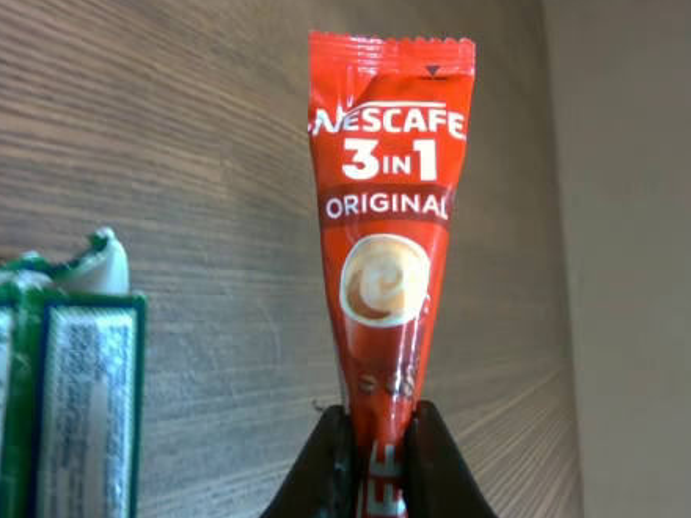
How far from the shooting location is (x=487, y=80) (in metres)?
0.429

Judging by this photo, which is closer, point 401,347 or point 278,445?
point 401,347

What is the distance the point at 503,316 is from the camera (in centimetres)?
40.9

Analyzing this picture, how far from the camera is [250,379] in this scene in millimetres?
178

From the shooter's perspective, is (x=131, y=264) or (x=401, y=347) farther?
(x=131, y=264)

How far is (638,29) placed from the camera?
0.582 metres

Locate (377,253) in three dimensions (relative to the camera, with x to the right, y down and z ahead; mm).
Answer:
(6, -1, 90)

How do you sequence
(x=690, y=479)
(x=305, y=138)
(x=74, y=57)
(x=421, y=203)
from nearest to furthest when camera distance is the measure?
(x=421, y=203), (x=74, y=57), (x=305, y=138), (x=690, y=479)

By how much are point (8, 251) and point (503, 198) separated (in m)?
0.384

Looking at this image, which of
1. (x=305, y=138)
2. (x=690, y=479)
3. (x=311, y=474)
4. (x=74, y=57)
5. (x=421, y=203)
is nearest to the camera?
(x=311, y=474)

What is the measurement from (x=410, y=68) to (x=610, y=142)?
0.596 meters

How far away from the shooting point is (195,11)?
17.2 cm

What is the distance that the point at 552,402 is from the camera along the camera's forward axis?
0.517m

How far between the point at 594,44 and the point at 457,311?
1.559 ft

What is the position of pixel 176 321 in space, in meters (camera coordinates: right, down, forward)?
(-0.050, 0.018, 0.156)

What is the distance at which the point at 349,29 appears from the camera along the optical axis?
250 millimetres

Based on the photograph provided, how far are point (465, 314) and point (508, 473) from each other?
14.5 cm

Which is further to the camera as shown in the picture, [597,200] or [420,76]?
[597,200]

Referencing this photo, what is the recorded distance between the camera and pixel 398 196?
92 millimetres

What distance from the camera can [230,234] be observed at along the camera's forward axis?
0.176 m

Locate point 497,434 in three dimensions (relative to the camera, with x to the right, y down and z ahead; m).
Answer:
(0.114, 0.132, 0.376)

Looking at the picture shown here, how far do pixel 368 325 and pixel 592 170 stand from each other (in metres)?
0.613
